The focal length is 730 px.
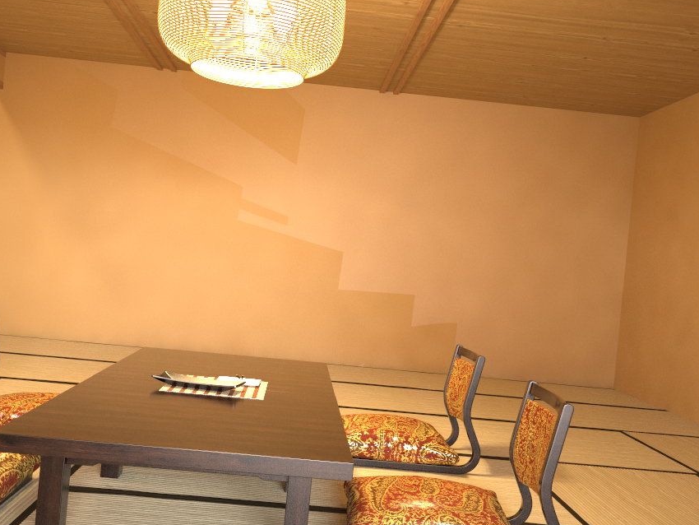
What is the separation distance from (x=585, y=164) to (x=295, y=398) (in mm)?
4765

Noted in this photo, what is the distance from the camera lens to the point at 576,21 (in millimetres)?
4488

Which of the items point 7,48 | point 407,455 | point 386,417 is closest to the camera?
point 407,455

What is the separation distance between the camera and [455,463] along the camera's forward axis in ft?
11.5

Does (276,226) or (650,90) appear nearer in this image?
(650,90)

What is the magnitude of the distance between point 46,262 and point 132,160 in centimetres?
119

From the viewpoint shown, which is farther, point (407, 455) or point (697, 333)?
point (697, 333)

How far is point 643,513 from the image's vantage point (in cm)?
302

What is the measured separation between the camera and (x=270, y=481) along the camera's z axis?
292 cm

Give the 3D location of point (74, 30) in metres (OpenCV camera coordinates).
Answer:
(-2.12, -1.78, 5.56)

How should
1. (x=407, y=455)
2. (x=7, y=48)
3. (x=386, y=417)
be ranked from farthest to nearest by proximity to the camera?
(x=7, y=48)
(x=386, y=417)
(x=407, y=455)

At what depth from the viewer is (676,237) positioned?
19.4 feet

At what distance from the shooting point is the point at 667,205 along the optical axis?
6.12 m

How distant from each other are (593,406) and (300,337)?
2524 millimetres

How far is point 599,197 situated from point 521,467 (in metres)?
4.71

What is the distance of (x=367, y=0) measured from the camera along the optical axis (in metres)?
4.42

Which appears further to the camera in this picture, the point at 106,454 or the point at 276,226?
the point at 276,226

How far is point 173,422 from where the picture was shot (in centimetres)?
227

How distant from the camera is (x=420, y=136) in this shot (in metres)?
6.64

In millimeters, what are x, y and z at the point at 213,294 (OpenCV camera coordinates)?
(-1225, 285, 6517)

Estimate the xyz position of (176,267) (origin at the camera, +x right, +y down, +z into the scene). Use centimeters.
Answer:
(-155, 4, 650)

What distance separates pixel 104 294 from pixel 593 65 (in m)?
4.44

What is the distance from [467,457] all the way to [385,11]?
2.73 m
